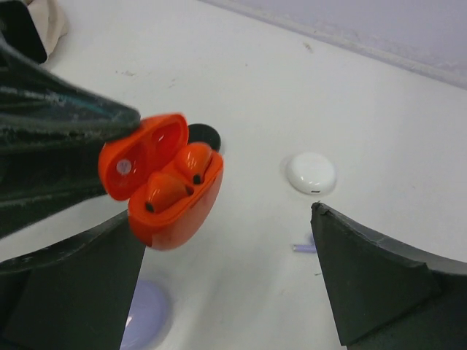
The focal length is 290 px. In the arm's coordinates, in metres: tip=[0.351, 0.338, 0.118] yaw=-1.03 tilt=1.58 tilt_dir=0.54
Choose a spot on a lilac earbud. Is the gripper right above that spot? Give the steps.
Lilac earbud: pixel (149, 309)
Where the gripper would land: (221, 280)
Offset right in the picture ≈ -0.051 m
Offset up in the picture ≈ -0.028 m
Picture right, in the arm's axes = (cos(yaw), sin(yaw)) = (cos(-1.03), sin(-1.03)) = (0.515, -0.857)
Picture up, in the arm's axes = (-sin(yaw), cos(yaw)) = (0.857, 0.515)
Move = offset right · picture right + offset up · picture up = -0.051 · (0.515, -0.857) + (-0.028) · (0.857, 0.515) = (-0.050, 0.029) m
Target = tip + move = (0.351, 0.338) + (-0.050, 0.029) = (0.301, 0.367) m
Distance to move = √((-0.050)² + 0.029²) = 0.058 m
Lined up (within 0.02 m)? 0.058 ≥ 0.02, so no
